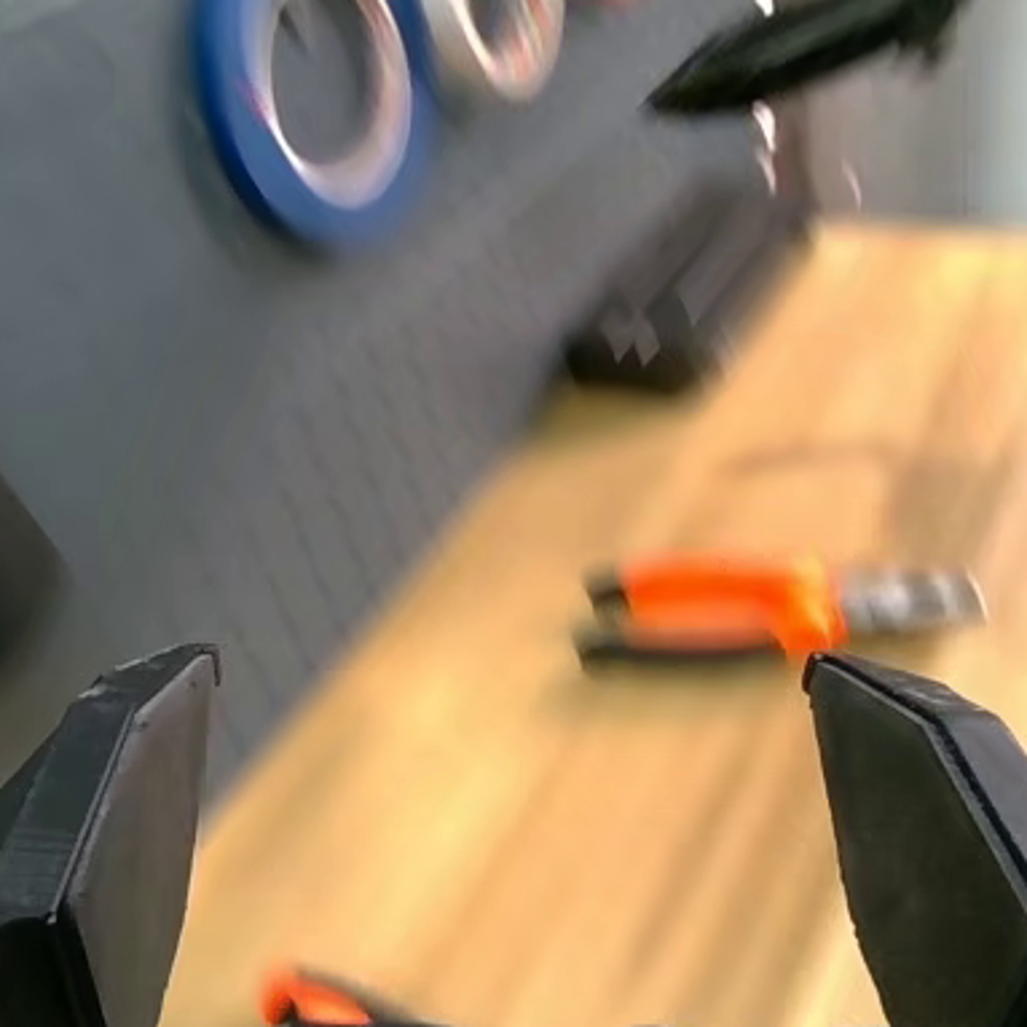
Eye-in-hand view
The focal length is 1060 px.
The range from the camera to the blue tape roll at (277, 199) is 14.5 inches.
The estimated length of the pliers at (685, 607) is 6.0 inches.
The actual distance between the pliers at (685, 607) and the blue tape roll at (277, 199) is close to 9.0 inches.
